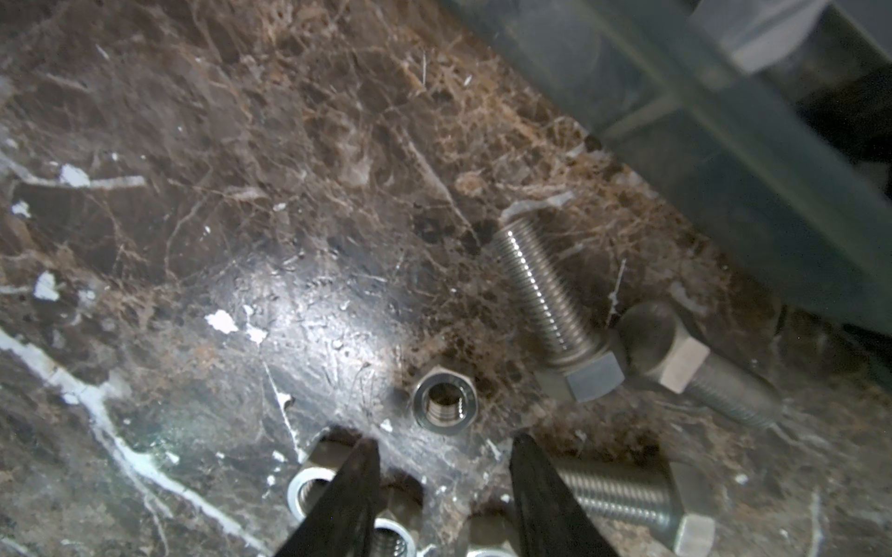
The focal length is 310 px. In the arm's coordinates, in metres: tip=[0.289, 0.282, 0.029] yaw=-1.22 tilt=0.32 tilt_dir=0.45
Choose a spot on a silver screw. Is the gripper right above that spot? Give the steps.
Silver screw: pixel (661, 500)
Spot straight below the gripper: (447, 425)
Offset right in the image ≈ 0.067 m
Offset up in the image ≈ -0.013 m
Image right, in the arm's axes = (cos(yaw), sin(yaw)) = (cos(-1.22), sin(-1.22)) = (0.344, -0.939)
Image up, in the arm's axes = (-sin(yaw), cos(yaw)) = (0.939, 0.344)
Move = offset right × image right + offset up × image up = 0.067 × (0.344, -0.939) + (-0.013) × (0.939, 0.344) = (0.011, -0.067) m
New position = tip + move = (0.289, 0.282) + (0.011, -0.067) = (0.300, 0.215) m
Length of the move = √(0.011² + (-0.067)²) = 0.068 m
Lined up (within 0.02 m)? 0.068 ≥ 0.02, so no
